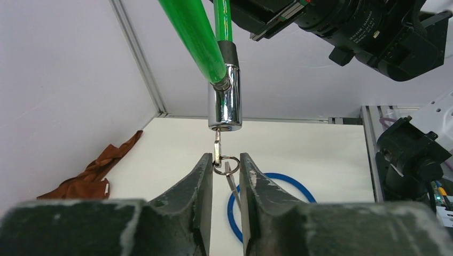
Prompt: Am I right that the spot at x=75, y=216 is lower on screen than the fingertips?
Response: Yes.

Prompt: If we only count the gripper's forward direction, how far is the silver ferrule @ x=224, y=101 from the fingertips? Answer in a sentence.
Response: It's 2.2 centimeters.

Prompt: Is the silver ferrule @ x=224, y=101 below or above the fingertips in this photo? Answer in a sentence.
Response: The silver ferrule @ x=224, y=101 appears above the fingertips in the photo.

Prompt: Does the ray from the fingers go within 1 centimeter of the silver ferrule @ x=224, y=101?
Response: no

